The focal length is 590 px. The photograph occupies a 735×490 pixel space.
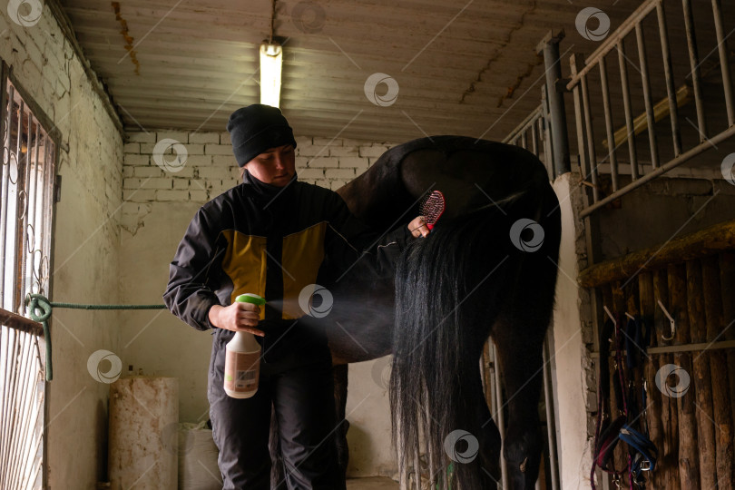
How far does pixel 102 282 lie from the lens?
4.42m

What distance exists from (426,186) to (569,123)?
4196 millimetres

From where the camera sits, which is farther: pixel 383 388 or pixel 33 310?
pixel 383 388

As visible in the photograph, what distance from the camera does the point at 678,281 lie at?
204 centimetres

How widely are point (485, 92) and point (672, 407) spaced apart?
3.11 meters

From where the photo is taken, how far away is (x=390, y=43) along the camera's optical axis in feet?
12.9

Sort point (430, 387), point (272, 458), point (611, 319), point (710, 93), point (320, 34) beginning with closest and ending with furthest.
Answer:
1. point (430, 387)
2. point (272, 458)
3. point (611, 319)
4. point (320, 34)
5. point (710, 93)

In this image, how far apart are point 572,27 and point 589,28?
119 mm

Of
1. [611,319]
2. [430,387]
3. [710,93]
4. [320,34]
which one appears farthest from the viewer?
[710,93]

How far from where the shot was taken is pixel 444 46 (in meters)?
3.98

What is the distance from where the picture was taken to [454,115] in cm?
503

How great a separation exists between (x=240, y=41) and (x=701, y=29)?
297 centimetres

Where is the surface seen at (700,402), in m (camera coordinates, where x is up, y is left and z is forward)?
(-0.51, -1.07, 1.90)

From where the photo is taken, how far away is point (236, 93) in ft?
15.0

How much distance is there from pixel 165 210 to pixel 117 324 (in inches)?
41.1

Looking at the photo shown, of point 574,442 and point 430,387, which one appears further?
point 574,442

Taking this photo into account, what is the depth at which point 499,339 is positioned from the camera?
1730mm

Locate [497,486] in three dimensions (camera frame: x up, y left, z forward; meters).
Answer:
(-0.59, -0.32, 1.44)

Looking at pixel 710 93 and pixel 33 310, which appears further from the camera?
pixel 710 93

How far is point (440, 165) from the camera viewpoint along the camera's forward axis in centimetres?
168

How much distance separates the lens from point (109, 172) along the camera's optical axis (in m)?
4.67

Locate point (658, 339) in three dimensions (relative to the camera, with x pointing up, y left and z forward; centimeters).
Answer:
(-34, -106, 214)

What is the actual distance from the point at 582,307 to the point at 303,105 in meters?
3.02
